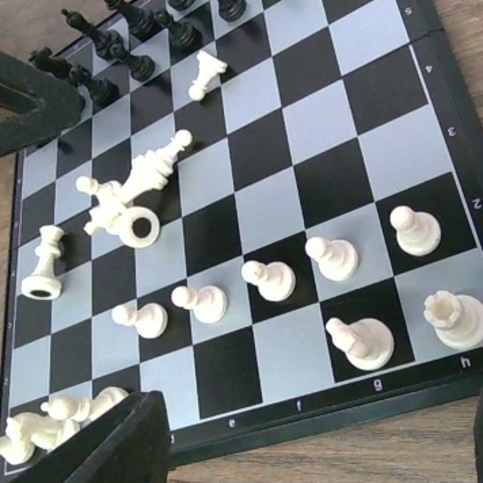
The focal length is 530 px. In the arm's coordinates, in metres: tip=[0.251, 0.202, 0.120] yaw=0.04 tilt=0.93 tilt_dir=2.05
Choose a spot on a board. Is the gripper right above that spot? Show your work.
Board: pixel (339, 118)
Going straight down, the gripper lands at: (472, 434)
Error right in the image ≈ -0.039 m
Error up in the image ≈ 0.128 m
Image right, in the arm's axes = (cos(yaw), sin(yaw)) = (cos(0.04), sin(0.04)) = (0.999, 0.040)
Image up, in the arm's axes = (-sin(yaw), cos(yaw)) = (-0.040, 0.999)
Move = error right × image right + error up × image up = -0.039 × (0.999, 0.040) + 0.128 × (-0.040, 0.999) = (-0.044, 0.126) m
Goal = tip + move = (0.251, 0.202) + (-0.044, 0.126) = (0.207, 0.328) m
Length of the move = √((-0.044)² + 0.126²) = 0.133 m
Lined up (within 0.02 m)? 0.133 ≥ 0.02, so no
